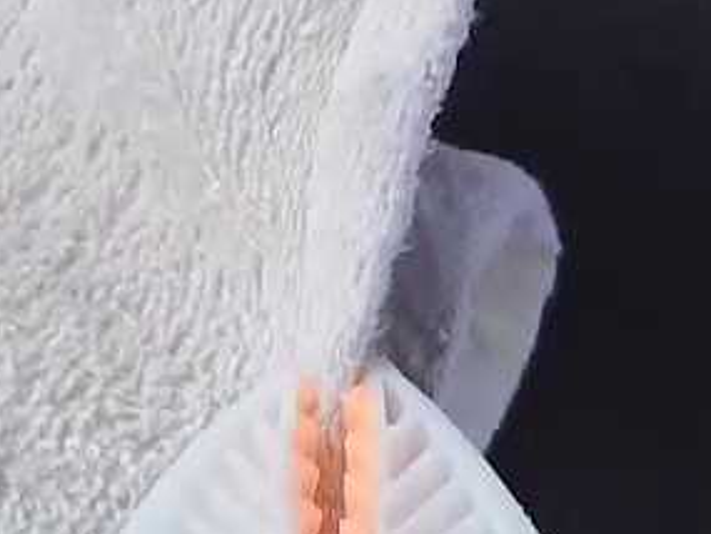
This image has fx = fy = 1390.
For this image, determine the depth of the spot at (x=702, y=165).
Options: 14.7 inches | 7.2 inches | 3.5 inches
7.2 inches
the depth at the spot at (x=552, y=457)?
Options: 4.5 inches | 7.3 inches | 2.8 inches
7.3 inches
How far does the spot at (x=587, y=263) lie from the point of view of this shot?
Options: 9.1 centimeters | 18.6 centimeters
18.6 centimeters
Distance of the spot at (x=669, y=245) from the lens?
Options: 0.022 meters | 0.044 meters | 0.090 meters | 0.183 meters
0.183 meters
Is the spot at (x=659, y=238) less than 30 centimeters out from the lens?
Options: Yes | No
Yes
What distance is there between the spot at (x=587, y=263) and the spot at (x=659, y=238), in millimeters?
11 millimeters
